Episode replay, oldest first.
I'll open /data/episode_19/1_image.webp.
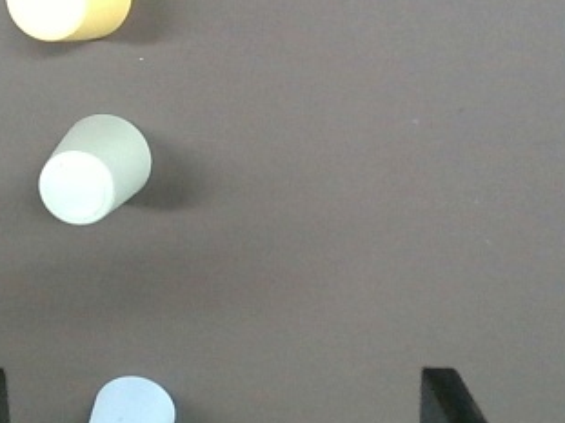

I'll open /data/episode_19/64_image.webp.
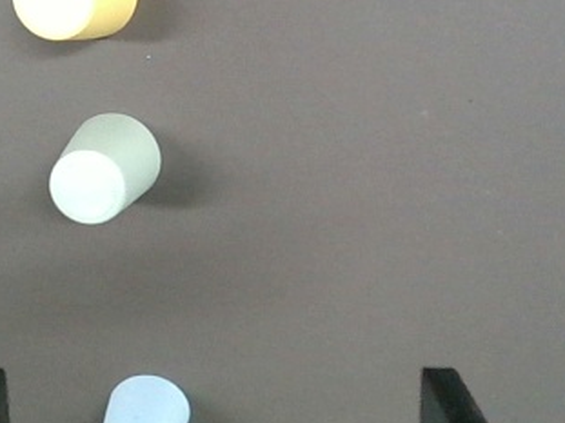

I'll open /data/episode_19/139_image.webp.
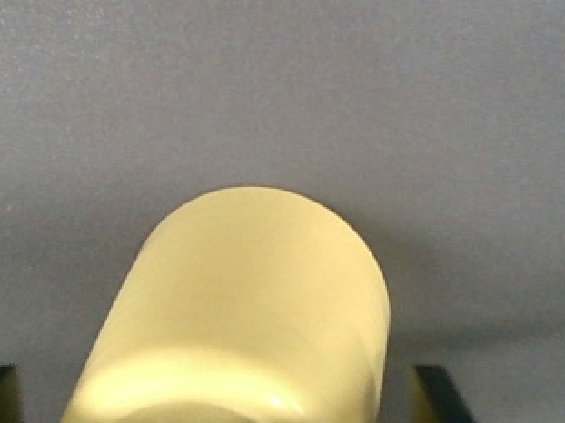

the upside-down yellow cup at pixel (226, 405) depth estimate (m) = 0.120
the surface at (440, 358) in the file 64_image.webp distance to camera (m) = 0.648
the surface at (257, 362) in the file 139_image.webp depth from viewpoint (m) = 0.123
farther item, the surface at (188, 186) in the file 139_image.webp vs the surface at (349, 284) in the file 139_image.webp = surface at (188, 186) in the file 139_image.webp
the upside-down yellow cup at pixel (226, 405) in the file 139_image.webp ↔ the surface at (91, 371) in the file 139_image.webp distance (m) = 0.030
